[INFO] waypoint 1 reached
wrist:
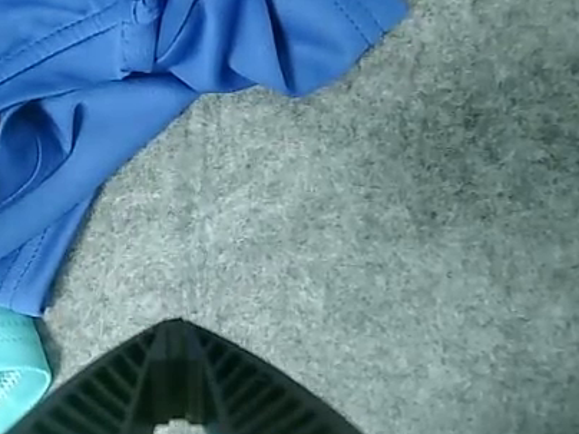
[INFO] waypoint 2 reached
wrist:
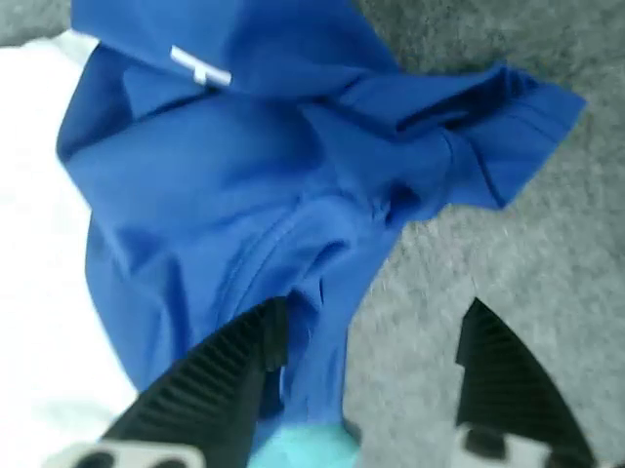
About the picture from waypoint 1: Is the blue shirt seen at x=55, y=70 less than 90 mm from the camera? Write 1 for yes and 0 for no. 0
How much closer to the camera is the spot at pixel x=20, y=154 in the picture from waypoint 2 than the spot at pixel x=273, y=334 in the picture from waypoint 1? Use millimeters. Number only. 54
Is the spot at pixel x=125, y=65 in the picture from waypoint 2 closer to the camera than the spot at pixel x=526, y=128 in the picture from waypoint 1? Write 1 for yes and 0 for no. 1
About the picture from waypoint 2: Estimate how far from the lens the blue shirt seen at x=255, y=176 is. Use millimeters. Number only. 159
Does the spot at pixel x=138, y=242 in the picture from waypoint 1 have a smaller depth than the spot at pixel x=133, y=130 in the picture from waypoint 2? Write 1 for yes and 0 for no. 0
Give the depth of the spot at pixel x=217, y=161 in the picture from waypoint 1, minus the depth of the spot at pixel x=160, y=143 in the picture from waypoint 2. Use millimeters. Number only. 91
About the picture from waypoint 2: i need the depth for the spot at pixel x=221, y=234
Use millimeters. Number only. 175
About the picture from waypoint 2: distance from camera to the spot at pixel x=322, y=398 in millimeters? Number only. 207
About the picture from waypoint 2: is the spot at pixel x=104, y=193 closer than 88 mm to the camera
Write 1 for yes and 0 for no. 0
